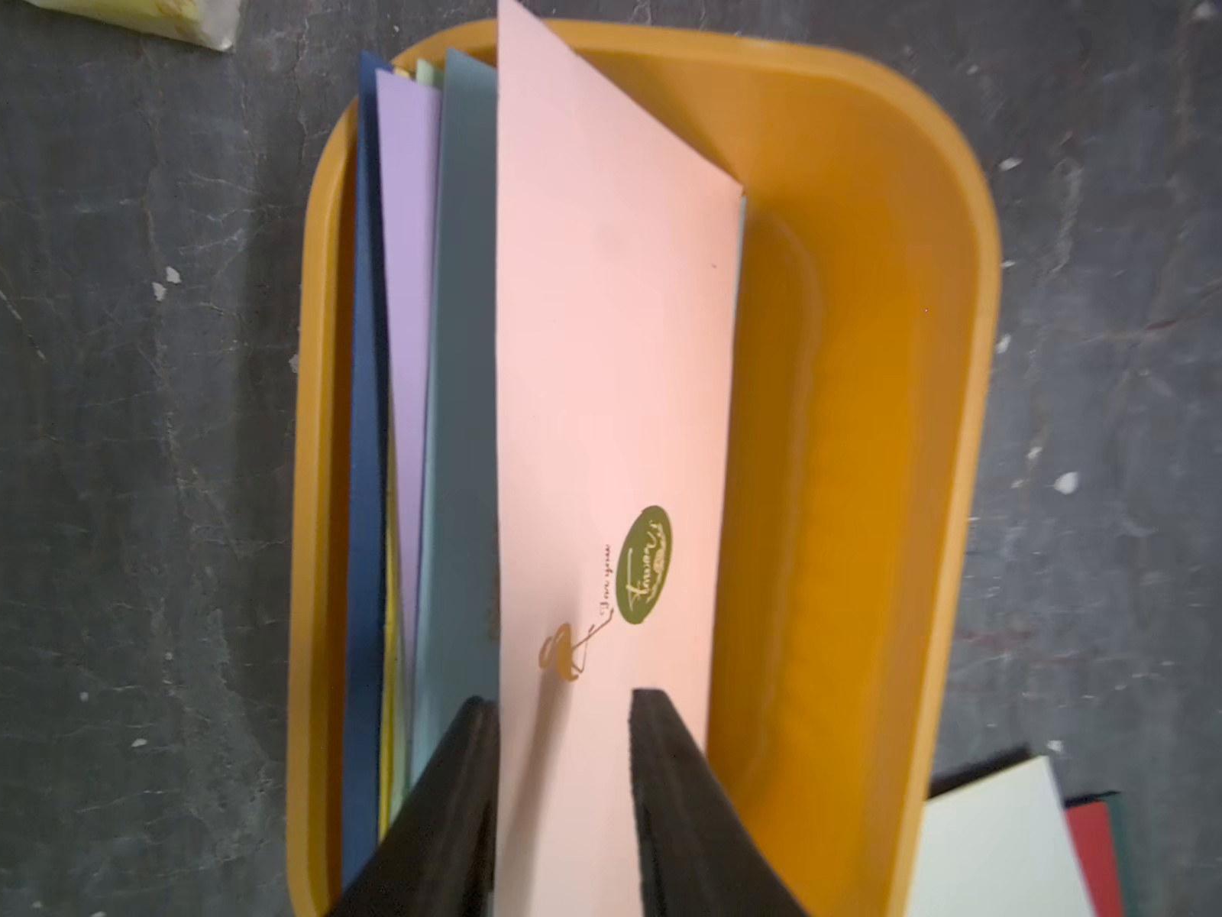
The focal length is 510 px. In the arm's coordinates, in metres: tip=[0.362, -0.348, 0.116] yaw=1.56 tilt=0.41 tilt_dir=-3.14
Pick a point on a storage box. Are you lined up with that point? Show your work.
Storage box: pixel (868, 300)
Spot straight below the gripper: (563, 726)
Gap right in the picture ≈ 0.088 m
Gap up in the picture ≈ 0.084 m
Picture right, in the arm's axes = (cos(yaw), sin(yaw)) = (cos(1.56), sin(1.56)) = (0.011, 1.000)
Picture up, in the arm's axes = (-sin(yaw), cos(yaw)) = (-1.000, 0.011)
Move = gap right × picture right + gap up × picture up = 0.088 × (0.011, 1.000) + 0.084 × (-1.000, 0.011) = (-0.083, 0.089) m
Goal = tip + move = (0.362, -0.348) + (-0.083, 0.089) = (0.279, -0.259) m
Length of the move = √((-0.083)² + 0.089²) = 0.122 m
Lined up (within 0.02 m)? 0.122 ≥ 0.02, so no
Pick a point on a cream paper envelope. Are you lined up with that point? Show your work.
Cream paper envelope: pixel (619, 212)
Spot straight below the gripper: (563, 726)
Gap right in the picture ≈ 0.012 m
Gap up in the picture ≈ 0.095 m
Picture right, in the arm's axes = (cos(yaw), sin(yaw)) = (cos(1.56), sin(1.56)) = (0.011, 1.000)
Picture up, in the arm's axes = (-sin(yaw), cos(yaw)) = (-1.000, 0.011)
Move = gap right × picture right + gap up × picture up = 0.012 × (0.011, 1.000) + 0.095 × (-1.000, 0.011) = (-0.095, 0.013) m
Goal = tip + move = (0.362, -0.348) + (-0.095, 0.013) = (0.267, -0.335) m
Length of the move = √((-0.095)² + 0.013²) = 0.096 m
Lined up (within 0.02 m)? 0.096 ≥ 0.02, so no
